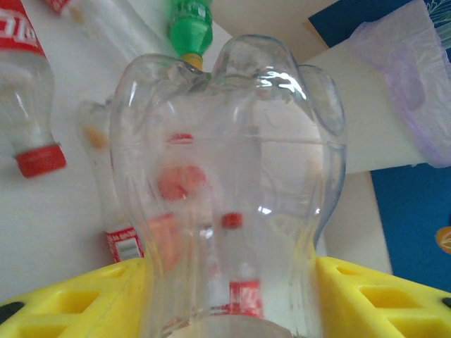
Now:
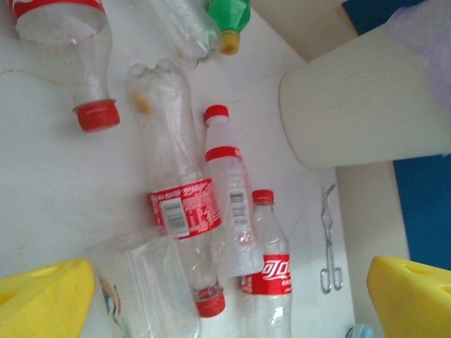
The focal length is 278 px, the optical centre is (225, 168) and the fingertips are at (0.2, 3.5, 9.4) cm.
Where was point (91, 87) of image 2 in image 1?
[32, 132]
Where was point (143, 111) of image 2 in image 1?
[96, 146]
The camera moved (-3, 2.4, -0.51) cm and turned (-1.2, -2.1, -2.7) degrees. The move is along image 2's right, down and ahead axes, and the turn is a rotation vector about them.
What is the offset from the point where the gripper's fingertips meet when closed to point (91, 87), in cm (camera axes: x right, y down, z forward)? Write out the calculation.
Same point in image 1: (32, 132)
Lens distortion: small
Corrected for the turn = (32, 132) rotated by (1.2, 2.1, 2.7) degrees = (48, 118)
Parallax in x = 48 - 91 = -43 px
Pixels from centre = 48 - 225 = -177 px
Depth = (focal length × move right - pixels from centre × move ahead) / parallax = (278 × (-3) - (-177) × (-0.51)) / (-43) = (-834 - 90.27) / (-43) = -924.27 / (-43) = 21.5 cm
Right of the camera = (x - centre x) × depth / focal length = (91 - 225) × 21.5 / 278 = -10.4 cm
Down from the camera = (y - centre y) × depth / focal length = (87 - 168) × 21.5 / 278 = -6.3 cm
Offset = (right, down, depth) - fingertips = (-10.4, -6.3, 21.5) - (0.2, 3.5, 9.4) = (-10.6, -9.8, 12.1) cm
Would closing now pinch that exact spot? no
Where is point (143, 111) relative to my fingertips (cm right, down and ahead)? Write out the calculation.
Same point in image 1: (96, 146)
Lens distortion: small
Corrected for the turn = (96, 146) rotated by (1.2, 2.1, 2.7) degrees = (109, 135)
Parallax in x = 109 - 143 = -34 px
Pixels from centre = 109 - 225 = -116 px
Depth = (focal length × move right - pixels from centre × move ahead) / parallax = (278 × (-3) - (-116) × (-0.51)) / (-34) = (-834 - 59.16) / (-34) = -893.16 / (-34) = 26.3 cm
Right of the camera = (x - centre x) × depth / focal length = (143 - 225) × 26.3 / 278 = -7.8 cm
Down from the camera = (y - centre y) × depth / focal length = (111 - 168) × 26.3 / 278 = -5.4 cm
Offset = (right, down, depth) - fingertips = (-7.8, -5.4, 26.3) - (0.2, 3.5, 9.4) = (-8.0, -8.9, 16.9) cm
Would closing now pinch that exact spot? no
